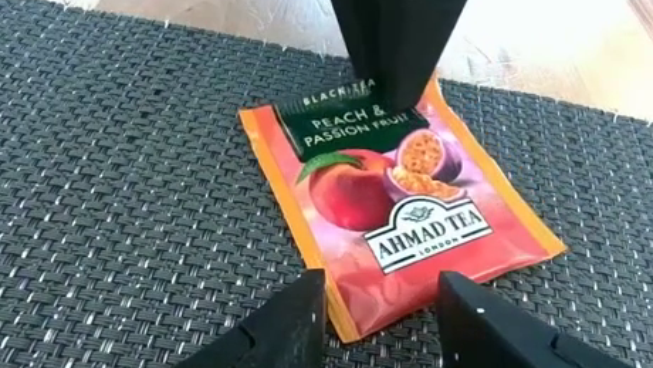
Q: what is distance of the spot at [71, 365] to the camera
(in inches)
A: Around 3.3 in.
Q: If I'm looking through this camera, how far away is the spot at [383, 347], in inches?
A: The spot at [383, 347] sits about 3.8 in away.
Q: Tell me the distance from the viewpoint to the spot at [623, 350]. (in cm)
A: The camera is 10.1 cm from the spot at [623, 350].
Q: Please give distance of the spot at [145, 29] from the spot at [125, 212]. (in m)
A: I'd say 0.070 m.
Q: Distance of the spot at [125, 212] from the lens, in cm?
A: The spot at [125, 212] sits about 10.7 cm away.
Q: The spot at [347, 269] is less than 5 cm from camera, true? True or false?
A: false
